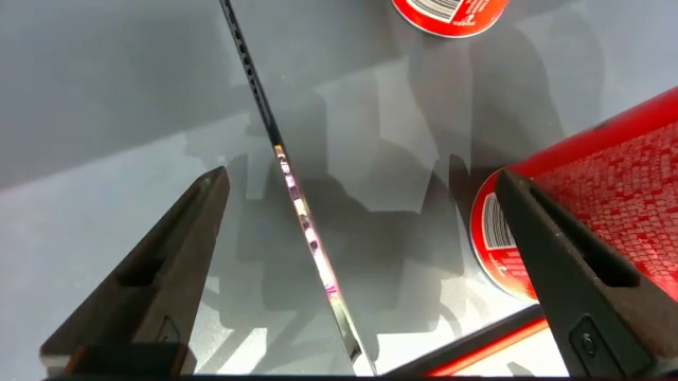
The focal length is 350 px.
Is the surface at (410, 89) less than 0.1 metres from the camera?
no
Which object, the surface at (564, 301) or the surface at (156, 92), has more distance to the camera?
the surface at (156, 92)
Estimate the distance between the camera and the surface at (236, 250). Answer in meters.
0.157 metres
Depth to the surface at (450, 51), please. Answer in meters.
0.184 metres
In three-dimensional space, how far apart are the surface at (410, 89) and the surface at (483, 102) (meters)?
0.039 metres
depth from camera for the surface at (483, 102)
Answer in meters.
0.179 metres
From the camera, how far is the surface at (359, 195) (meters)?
0.166 metres
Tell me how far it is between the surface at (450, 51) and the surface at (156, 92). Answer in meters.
0.152 metres
